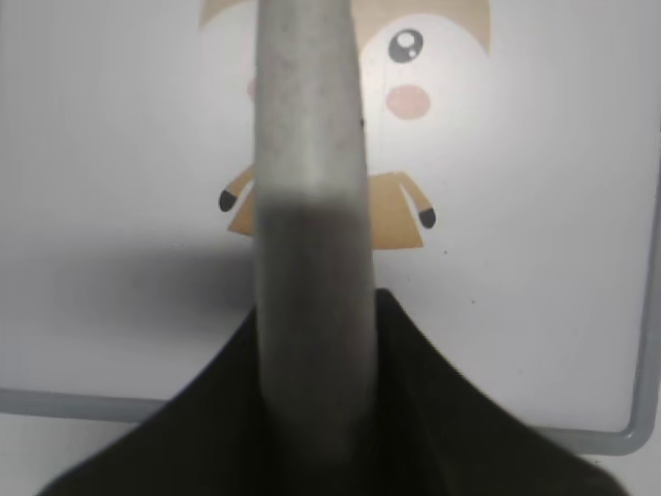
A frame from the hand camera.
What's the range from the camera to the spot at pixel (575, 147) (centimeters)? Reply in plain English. In camera coordinates, the spot at pixel (575, 147) has a depth of 15.8 centimeters.
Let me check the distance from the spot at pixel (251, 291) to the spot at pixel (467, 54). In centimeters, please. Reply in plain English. The estimated distance from the spot at pixel (467, 54) to the spot at pixel (251, 291) is 10.0 centimeters.
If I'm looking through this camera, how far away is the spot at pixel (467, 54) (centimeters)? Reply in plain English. Along the camera's viewing axis, the spot at pixel (467, 54) is 15.6 centimeters out.
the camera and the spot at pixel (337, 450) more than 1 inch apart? Yes.
